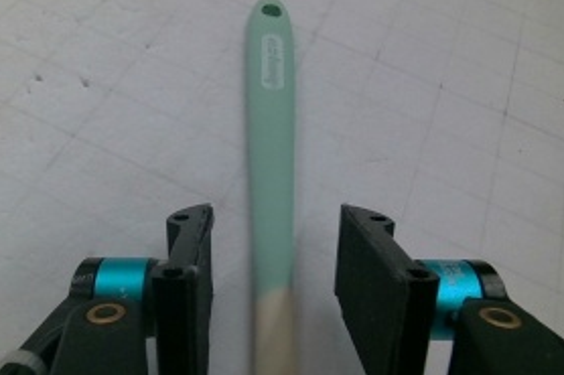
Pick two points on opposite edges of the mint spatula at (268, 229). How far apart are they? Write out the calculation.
Physical span ≈ 1.1 cm
Endpoints: (250, 230), (292, 229)
Span in the image = sqrt((292 - 250)^2 + (230 - 229)^2) = 42 px
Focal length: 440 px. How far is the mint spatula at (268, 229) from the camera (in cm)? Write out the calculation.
Distance from the camera = focal length * physical span / span in the image = 440 * 1.1 / 42 = 11.5 cm
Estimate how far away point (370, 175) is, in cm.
13.4
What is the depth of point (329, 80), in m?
0.149
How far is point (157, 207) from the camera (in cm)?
12.1
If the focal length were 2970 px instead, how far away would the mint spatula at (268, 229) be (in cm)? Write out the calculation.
Distance from the camera = focal length * physical span / span in the image = 2970 * 1.1 / 42 = 77.8 cm
